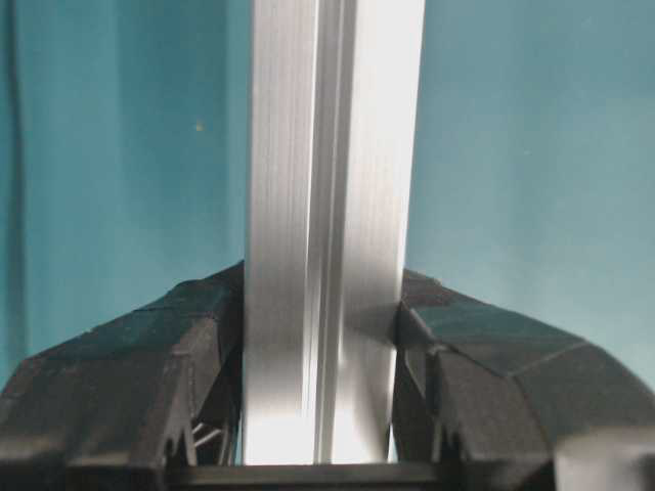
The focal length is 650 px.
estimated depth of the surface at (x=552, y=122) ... 0.309 m.
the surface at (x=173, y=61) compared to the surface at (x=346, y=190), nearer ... The surface at (x=346, y=190).
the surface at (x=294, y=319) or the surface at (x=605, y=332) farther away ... The surface at (x=605, y=332).
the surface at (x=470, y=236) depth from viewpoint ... 0.321 m.
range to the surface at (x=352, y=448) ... 0.125 m.
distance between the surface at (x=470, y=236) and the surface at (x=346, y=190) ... 0.217 m.
